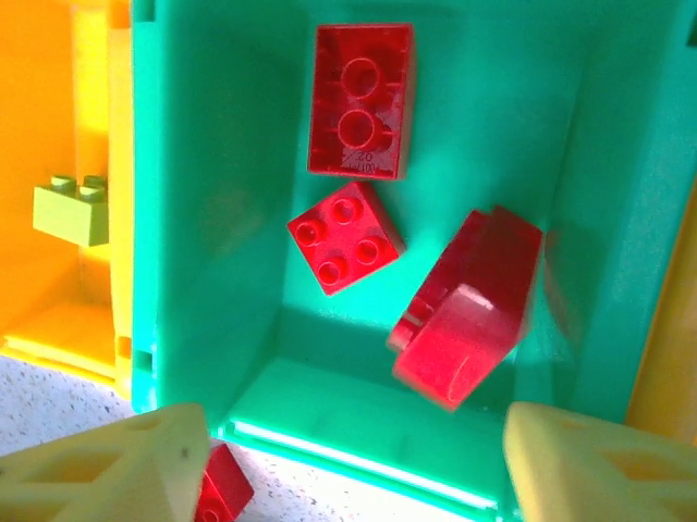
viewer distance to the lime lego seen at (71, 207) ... 7 in
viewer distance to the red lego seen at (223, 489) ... 8 in
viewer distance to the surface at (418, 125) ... 6 in
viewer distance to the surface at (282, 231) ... 7 in
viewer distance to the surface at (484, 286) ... 4 in
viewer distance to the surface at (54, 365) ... 8 in
